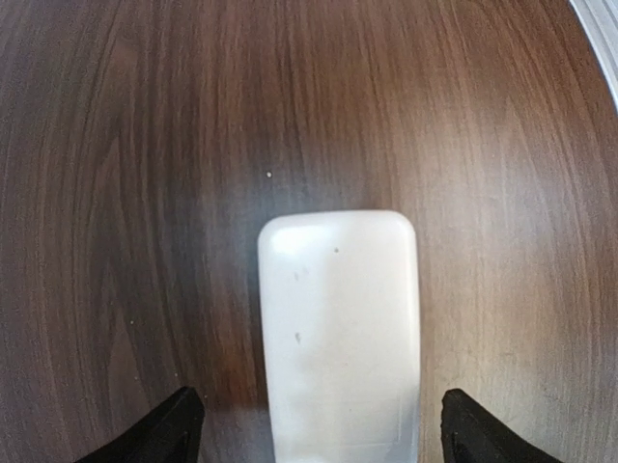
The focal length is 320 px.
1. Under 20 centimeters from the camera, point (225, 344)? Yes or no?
Yes
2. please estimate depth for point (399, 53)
12.7 centimeters
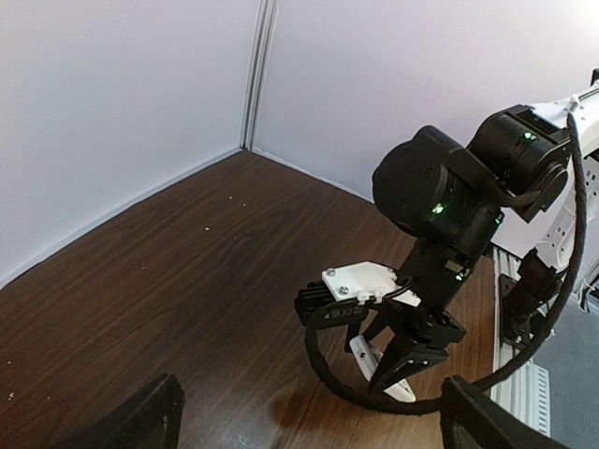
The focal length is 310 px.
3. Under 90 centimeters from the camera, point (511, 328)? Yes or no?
Yes
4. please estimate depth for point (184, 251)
48.6 centimeters
